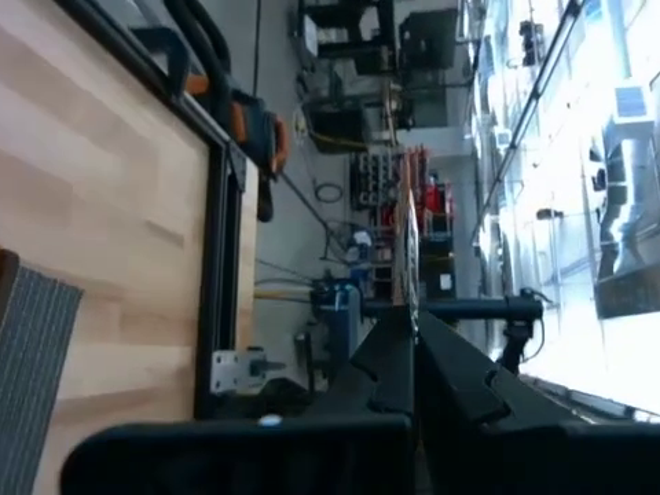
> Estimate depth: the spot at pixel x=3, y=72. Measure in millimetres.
338
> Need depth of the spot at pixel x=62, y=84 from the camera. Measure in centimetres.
39.0
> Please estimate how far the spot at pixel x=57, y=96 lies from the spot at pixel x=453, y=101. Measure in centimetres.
507.3
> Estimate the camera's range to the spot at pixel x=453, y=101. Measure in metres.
4.938
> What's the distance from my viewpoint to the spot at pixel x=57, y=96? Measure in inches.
15.1
